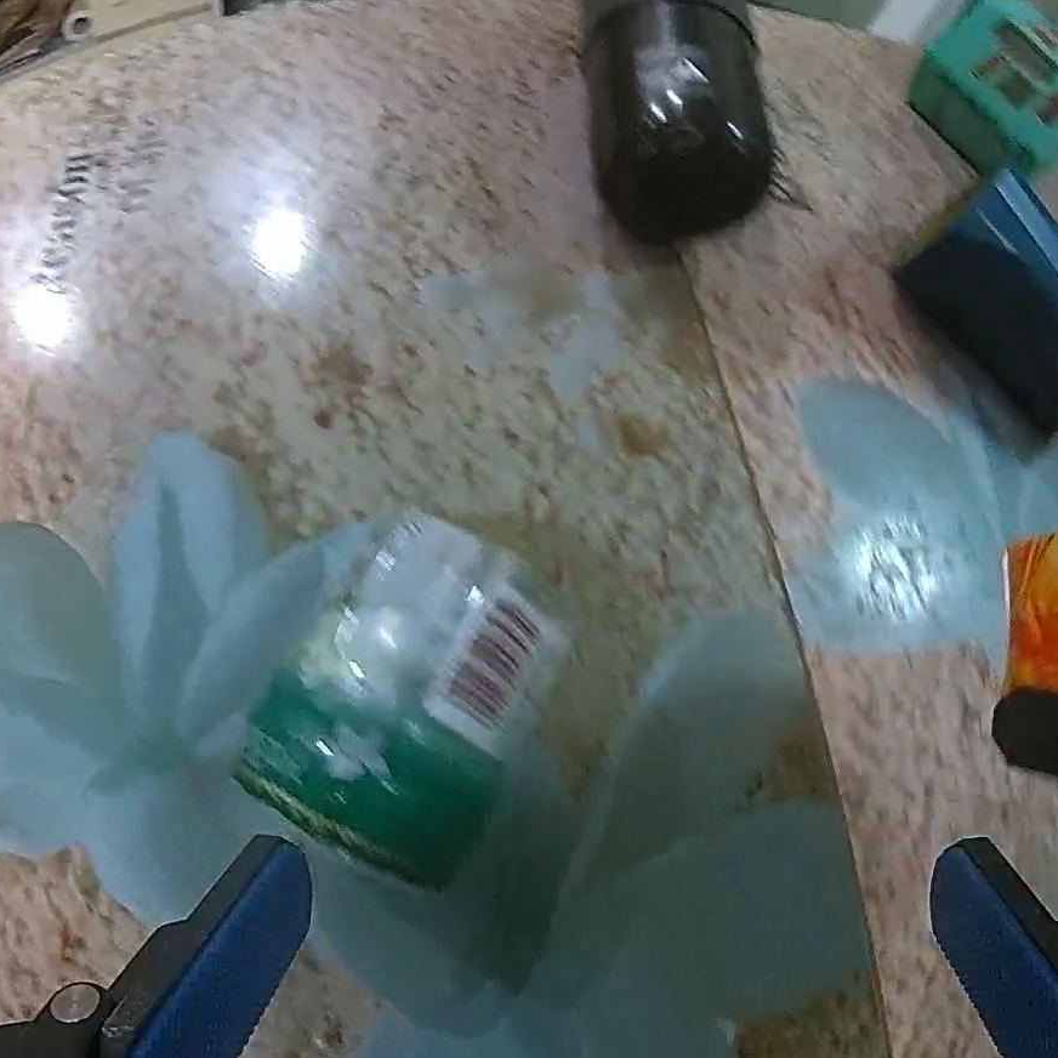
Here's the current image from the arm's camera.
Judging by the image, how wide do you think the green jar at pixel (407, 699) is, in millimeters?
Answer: 52 millimeters
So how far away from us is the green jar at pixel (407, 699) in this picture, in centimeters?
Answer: 14.8 centimeters
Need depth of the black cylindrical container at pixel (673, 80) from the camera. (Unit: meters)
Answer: 0.202 meters
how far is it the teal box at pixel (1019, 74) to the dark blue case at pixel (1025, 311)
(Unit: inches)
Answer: 6.4 inches
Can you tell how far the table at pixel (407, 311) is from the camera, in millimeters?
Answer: 230 millimeters
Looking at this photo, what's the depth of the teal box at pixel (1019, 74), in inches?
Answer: 10.3 inches
